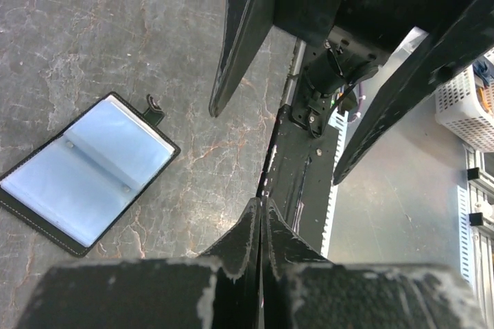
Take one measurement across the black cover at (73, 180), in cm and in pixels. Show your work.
Physical size ≈ 15.7 cm
Edge pixels: (31, 226), (137, 111)
Size in pixels = √((137 - 31)² + (226 - 111)²) = 156 px
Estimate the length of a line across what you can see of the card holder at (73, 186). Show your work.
Physical size ≈ 10.5 cm
Edge pixels: (58, 133), (122, 214)
Size in pixels = √((122 - 58)² + (214 - 133)²) = 103 px
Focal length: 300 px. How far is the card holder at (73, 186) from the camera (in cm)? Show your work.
Distance from the camera = focal length × physical size / size in pixels = 300 × 10.5 / 103 = 30.6 cm
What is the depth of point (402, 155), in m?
0.593
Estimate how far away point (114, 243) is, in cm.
30.8
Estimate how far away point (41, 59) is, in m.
0.319
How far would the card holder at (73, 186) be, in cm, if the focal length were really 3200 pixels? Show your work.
Distance from the camera = focal length × physical size / size in pixels = 3200 × 10.5 / 103 = 326.2 cm
